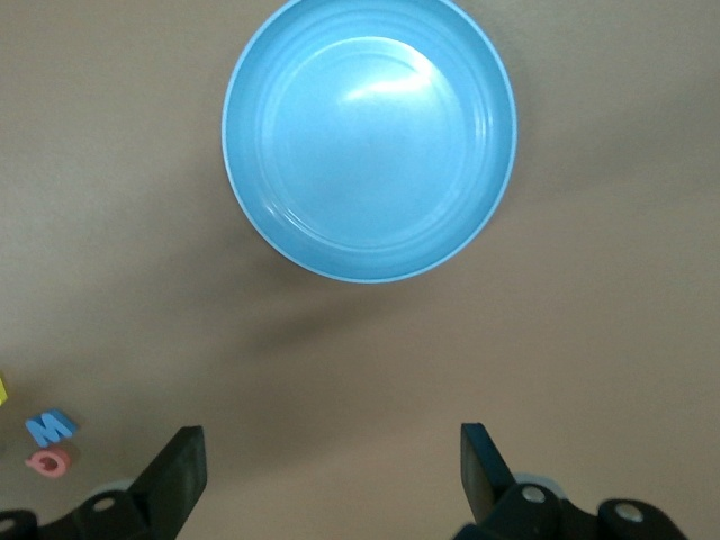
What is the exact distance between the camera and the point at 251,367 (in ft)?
1.269

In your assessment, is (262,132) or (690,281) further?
(690,281)

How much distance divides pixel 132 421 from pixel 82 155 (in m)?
0.246

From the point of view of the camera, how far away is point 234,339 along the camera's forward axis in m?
0.377

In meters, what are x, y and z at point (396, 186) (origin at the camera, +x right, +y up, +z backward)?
(0.025, 0.064, -0.323)

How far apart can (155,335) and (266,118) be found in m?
0.211

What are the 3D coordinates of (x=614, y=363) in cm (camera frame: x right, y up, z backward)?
(22.1, -8.1, -37.8)

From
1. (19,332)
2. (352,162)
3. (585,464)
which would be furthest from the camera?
(585,464)

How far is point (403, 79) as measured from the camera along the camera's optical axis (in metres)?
0.297

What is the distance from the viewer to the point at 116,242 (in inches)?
13.69

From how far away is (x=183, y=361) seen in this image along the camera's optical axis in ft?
1.268

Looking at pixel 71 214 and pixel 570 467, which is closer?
pixel 71 214

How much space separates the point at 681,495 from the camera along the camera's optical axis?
43.0 cm

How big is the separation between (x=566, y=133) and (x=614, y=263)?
11.3 cm

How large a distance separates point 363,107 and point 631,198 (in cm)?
21.2

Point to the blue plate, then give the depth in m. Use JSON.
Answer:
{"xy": [369, 135], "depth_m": 0.311}

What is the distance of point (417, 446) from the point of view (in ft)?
1.360

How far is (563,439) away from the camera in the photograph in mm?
408
